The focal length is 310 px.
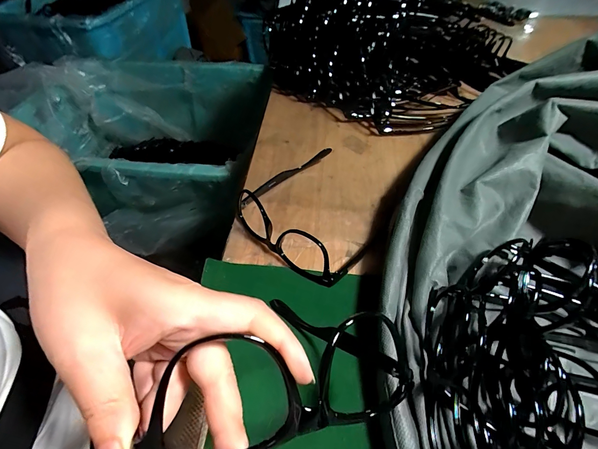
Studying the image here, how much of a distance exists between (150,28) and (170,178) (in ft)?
3.016

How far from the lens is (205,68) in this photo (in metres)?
0.861

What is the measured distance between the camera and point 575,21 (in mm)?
726

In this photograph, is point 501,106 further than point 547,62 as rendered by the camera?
No

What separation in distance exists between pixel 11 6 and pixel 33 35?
0.192 m

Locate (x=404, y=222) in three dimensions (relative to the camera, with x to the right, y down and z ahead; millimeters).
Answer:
(102, -2, 301)

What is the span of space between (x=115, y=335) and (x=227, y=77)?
2.861 ft

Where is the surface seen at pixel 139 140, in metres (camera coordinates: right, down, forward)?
(-0.529, -0.278, 1.029)

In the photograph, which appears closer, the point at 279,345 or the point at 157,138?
the point at 279,345

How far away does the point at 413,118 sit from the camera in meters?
0.485

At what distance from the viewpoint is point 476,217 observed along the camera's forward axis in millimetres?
292

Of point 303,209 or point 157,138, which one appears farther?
point 157,138

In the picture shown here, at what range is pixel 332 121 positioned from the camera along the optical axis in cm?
48.7

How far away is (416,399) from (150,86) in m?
1.012

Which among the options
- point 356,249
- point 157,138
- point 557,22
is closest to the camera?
point 356,249

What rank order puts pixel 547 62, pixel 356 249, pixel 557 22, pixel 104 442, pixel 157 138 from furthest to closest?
pixel 157 138 → pixel 557 22 → pixel 547 62 → pixel 356 249 → pixel 104 442

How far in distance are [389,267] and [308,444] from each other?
0.152 m

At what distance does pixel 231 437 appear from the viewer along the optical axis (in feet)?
0.438

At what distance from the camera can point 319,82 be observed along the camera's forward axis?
19.02 inches

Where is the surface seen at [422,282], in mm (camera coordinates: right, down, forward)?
(105, 50, 265)

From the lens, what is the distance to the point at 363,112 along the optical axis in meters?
0.490

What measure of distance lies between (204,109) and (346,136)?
2.127 ft

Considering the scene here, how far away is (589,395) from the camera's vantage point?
234 mm
